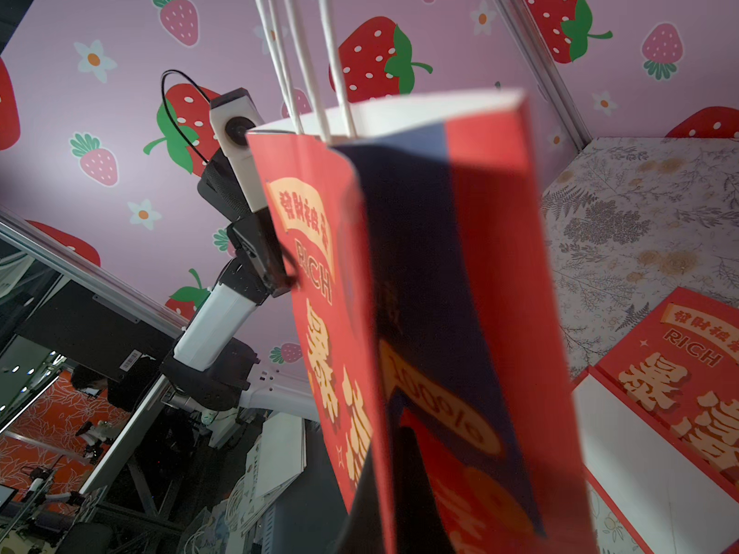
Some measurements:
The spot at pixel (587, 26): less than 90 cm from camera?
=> yes
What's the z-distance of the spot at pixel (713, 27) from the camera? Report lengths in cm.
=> Roughly 40.8 cm from the viewpoint.
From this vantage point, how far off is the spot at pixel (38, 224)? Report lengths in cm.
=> 68.8 cm, roughly.
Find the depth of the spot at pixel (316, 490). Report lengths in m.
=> Close to 0.758 m.
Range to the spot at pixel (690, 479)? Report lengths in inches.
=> 12.2 in from the camera.
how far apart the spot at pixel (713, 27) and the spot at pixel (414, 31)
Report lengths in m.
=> ~0.493 m
